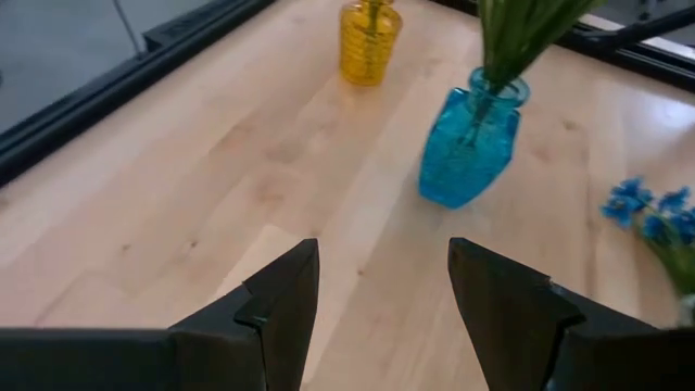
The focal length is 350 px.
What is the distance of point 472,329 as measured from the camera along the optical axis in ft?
0.292

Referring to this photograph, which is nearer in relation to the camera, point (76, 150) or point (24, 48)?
point (76, 150)

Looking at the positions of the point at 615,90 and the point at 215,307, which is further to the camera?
the point at 615,90

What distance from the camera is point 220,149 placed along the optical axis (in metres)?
0.358

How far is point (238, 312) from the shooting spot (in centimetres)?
6.3

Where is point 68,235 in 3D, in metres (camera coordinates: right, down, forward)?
(-0.228, 0.029, 0.282)

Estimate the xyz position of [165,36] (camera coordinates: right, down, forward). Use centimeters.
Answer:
(-49.5, -43.6, 93.4)

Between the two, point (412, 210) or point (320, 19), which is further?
point (320, 19)

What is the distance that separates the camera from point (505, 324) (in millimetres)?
74

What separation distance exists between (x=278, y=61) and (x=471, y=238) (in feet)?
1.074

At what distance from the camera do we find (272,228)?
0.313m

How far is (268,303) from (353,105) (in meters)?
0.385

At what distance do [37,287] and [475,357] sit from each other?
33.3 centimetres

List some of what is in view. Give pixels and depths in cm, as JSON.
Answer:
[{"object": "yellow vase", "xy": [365, 40], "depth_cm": 41.3}, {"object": "blue vase", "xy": [467, 152], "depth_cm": 29.2}]

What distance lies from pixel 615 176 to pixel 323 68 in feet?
1.264

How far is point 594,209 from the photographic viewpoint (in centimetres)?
38.1

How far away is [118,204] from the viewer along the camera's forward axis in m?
0.305

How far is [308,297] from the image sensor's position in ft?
0.305
